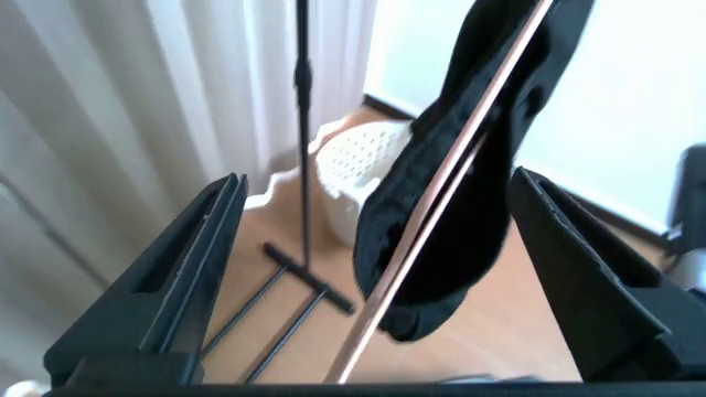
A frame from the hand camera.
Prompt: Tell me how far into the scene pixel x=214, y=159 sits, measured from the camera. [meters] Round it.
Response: 1.20 meters

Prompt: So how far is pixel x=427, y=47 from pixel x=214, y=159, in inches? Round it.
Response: 39 inches

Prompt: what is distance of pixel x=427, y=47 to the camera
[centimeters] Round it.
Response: 152 centimeters

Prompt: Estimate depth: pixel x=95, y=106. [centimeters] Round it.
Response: 78 centimeters

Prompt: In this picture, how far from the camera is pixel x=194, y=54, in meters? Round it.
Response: 0.92 meters

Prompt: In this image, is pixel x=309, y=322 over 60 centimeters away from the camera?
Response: yes

